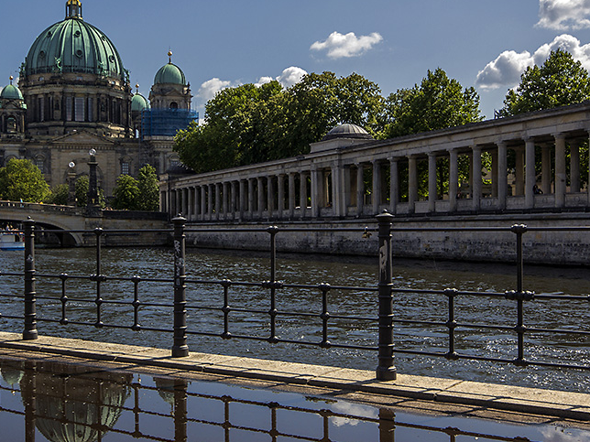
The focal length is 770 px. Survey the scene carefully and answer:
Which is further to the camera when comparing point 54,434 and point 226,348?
point 226,348

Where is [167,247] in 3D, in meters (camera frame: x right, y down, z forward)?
(-13.05, 2.71, 77.61)

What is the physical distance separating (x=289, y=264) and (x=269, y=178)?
27.5m

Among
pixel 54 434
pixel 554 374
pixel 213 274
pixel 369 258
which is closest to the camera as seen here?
pixel 54 434

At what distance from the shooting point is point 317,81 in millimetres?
68114

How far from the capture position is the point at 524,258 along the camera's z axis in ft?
124

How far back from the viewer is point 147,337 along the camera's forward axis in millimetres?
18019

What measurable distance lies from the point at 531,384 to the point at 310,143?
181ft

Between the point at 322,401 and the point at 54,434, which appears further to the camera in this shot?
the point at 322,401

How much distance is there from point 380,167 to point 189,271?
21.7 meters

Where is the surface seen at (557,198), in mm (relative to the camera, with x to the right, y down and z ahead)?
(13733, -1187, 41034)

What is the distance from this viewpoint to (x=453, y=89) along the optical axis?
2317 inches

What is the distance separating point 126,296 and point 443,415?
2110 cm

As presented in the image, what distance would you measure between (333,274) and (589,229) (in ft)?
88.6

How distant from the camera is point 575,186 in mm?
43532

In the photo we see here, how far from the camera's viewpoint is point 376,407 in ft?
24.0

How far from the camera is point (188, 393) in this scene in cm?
786

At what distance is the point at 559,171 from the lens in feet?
135

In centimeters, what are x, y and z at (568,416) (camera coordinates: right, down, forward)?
(246, 177, 699)

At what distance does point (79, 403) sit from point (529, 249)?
33303 mm

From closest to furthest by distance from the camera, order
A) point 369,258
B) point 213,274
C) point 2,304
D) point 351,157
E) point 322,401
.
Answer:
point 322,401
point 2,304
point 213,274
point 369,258
point 351,157

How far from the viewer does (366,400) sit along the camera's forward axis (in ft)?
25.0

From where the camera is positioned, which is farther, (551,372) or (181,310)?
(551,372)
